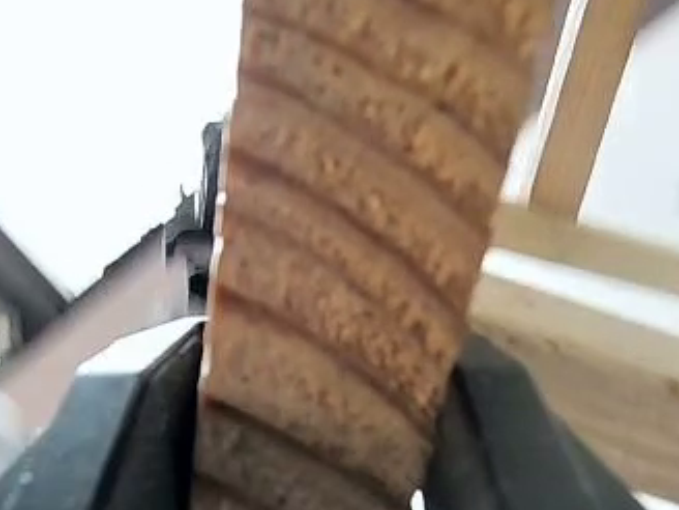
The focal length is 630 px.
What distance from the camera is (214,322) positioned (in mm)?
76

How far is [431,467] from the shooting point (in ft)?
0.257

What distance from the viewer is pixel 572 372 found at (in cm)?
11.1

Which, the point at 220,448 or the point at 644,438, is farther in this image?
the point at 644,438

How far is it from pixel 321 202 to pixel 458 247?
17 mm

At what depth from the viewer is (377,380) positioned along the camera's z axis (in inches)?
3.00

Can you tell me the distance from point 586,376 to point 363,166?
6.3 cm

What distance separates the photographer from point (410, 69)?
0.074 meters

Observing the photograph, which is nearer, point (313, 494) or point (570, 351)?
point (313, 494)

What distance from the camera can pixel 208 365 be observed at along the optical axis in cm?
7.6

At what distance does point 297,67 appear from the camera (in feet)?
0.244

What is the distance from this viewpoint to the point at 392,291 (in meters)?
0.076

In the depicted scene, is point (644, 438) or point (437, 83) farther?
point (644, 438)

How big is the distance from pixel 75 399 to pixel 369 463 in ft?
0.118

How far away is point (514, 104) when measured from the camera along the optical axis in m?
0.075

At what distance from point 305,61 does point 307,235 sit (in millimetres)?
20

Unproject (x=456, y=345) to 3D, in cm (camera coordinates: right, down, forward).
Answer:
(1.4, 1.1, 7.6)

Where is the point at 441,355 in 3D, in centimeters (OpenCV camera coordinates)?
(1.2, 1.2, 7.6)

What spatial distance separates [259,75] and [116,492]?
4.8cm

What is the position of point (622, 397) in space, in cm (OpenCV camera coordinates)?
(5.0, 2.5, 11.1)

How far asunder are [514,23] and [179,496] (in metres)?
0.069
